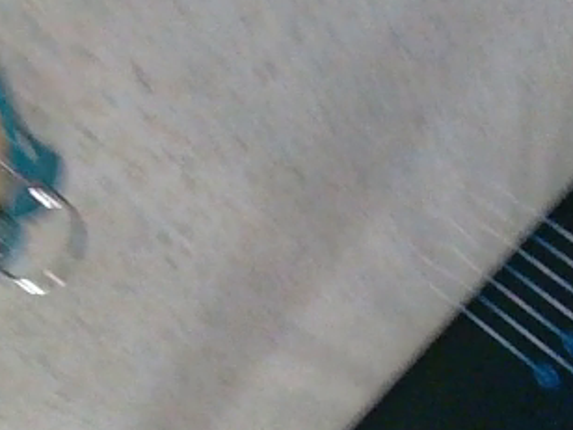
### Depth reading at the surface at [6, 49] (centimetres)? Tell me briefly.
Roughly 12 cm from the viewpoint.

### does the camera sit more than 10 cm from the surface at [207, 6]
Yes

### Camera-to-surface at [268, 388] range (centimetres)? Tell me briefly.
Estimated at 38 cm.

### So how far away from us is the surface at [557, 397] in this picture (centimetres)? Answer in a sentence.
It's 65 cm away.

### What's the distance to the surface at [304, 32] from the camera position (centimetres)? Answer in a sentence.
I'd estimate 19 cm.

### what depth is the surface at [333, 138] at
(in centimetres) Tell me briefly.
25 cm.

